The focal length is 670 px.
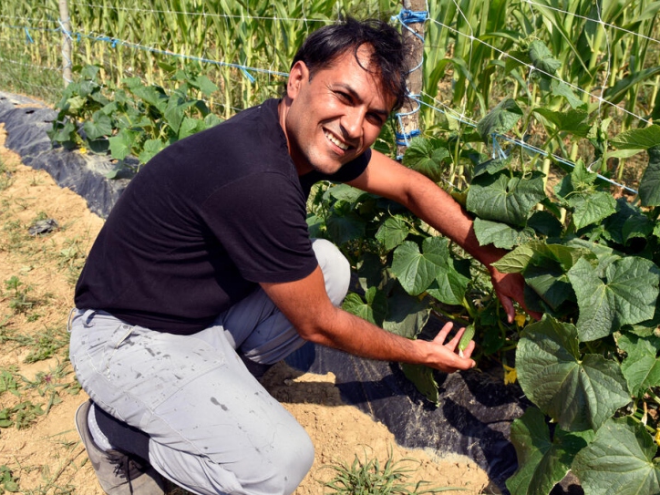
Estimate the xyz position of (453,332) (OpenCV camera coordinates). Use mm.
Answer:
(469, 322, 2519)

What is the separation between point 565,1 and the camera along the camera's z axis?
3.24m

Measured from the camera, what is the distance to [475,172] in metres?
2.17

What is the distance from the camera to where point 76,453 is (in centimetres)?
242

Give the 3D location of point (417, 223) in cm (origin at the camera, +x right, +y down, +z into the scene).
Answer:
(33, -9, 247)

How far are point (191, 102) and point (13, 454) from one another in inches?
90.5

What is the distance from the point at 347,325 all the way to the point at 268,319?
0.48 metres

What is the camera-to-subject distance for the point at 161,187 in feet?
6.20

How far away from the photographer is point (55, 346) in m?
2.96

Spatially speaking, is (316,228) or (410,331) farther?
(316,228)

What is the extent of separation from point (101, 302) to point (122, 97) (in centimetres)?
300

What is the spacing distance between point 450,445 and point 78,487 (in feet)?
4.20

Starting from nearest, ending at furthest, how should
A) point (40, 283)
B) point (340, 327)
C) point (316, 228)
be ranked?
1. point (340, 327)
2. point (316, 228)
3. point (40, 283)

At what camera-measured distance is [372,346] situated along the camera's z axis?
1970mm

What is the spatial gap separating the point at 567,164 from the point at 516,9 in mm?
2102

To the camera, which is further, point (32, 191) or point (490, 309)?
point (32, 191)

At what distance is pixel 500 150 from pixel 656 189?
0.57 m

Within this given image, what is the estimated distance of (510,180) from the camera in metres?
2.10

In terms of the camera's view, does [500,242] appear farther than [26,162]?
No

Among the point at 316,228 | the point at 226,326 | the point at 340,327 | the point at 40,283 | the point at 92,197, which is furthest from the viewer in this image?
the point at 92,197

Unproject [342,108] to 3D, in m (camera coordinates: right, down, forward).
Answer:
(0.03, -0.38, 1.84)

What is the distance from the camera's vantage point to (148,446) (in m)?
2.06
